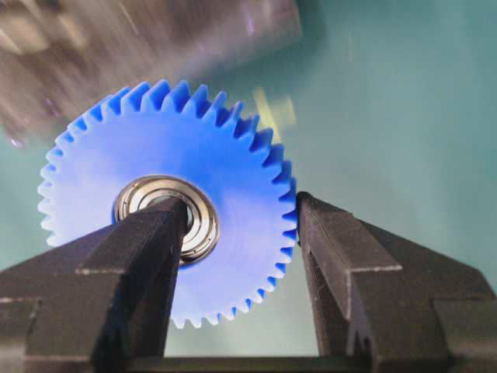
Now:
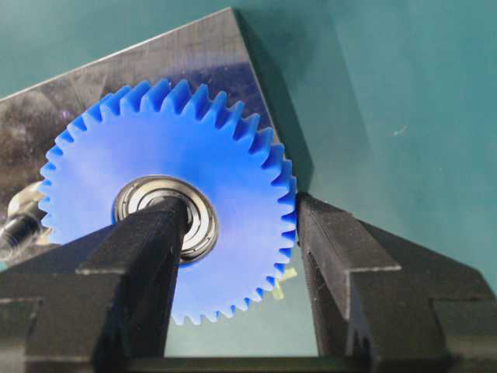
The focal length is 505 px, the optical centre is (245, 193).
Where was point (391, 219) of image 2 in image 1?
[396, 57]
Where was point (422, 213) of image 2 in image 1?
[429, 48]
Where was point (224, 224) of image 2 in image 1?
moved
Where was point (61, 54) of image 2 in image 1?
out of view
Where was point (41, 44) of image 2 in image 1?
out of view
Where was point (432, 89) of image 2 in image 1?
out of view
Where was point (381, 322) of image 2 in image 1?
on the gripper
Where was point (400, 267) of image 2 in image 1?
on the gripper
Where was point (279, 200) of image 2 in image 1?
moved
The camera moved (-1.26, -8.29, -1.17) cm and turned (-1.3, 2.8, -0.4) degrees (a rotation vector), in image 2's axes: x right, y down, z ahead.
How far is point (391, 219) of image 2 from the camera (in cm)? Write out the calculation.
In image 1: (396, 57)
Lens distortion: small
Corrected for the turn = (396, 57) rotated by (1.3, -2.8, 0.4) degrees = (371, 48)
Disparity in y = 48 - 219 = -171 px
Pixels from centre = 48 - 193 = -145 px
Depth = (focal length × move down - pixels from centre × move ahead) / disparity = (505 × (-8.29) - (-145) × (-1.17)) / (-171) = (-4186.45 - 169.65) / (-171) = -4356.1 / (-171) = 25.5 cm
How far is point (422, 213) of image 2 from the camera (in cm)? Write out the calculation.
In image 1: (429, 48)
Lens distortion: small
Corrected for the turn = (429, 48) rotated by (1.3, -2.8, 0.4) degrees = (404, 39)
Disparity in y = 39 - 213 = -174 px
Pixels from centre = 39 - 193 = -154 px
Depth = (focal length × move down - pixels from centre × move ahead) / disparity = (505 × (-8.29) - (-154) × (-1.17)) / (-174) = (-4186.45 - 180.18) / (-174) = -4366.63 / (-174) = 25.1 cm
